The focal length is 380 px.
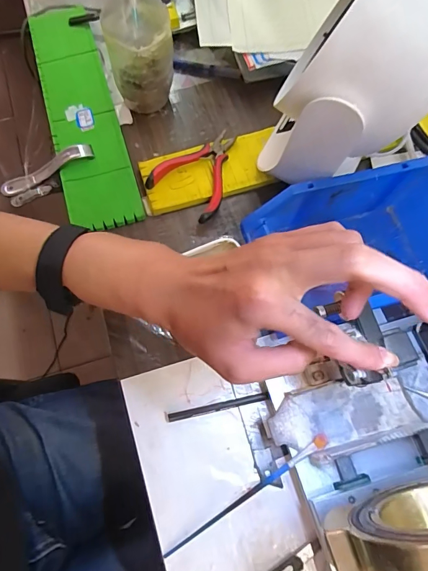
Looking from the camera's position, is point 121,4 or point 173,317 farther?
point 121,4

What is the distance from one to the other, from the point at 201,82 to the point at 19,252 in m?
0.357

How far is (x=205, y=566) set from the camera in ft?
1.062

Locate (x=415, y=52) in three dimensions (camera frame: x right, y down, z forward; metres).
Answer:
(0.137, -0.162, 0.277)

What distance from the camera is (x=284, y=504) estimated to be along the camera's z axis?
34.5 centimetres

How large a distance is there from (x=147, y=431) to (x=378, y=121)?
0.322 metres

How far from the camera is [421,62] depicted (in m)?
0.279

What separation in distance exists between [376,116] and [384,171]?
6.7cm

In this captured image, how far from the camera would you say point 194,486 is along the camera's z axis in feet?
1.105

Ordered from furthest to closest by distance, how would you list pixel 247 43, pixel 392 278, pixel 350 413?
pixel 247 43 → pixel 350 413 → pixel 392 278

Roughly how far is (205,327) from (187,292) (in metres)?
0.025

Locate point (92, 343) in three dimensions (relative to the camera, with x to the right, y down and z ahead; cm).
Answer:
(-35.0, 16.3, 105.5)

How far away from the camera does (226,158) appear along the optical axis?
0.433 m

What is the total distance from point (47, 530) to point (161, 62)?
529 millimetres

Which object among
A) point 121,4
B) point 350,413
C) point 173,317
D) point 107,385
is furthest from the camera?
point 107,385

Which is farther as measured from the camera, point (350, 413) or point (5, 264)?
point (350, 413)

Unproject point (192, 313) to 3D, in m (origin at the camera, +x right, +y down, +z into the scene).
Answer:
(-0.014, 0.016, 0.231)

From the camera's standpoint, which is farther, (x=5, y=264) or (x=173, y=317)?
(x=5, y=264)

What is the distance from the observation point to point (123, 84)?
439mm

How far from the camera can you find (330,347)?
213 millimetres

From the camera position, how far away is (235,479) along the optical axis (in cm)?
34.3

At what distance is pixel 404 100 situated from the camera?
29.5 centimetres

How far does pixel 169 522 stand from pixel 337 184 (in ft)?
1.074
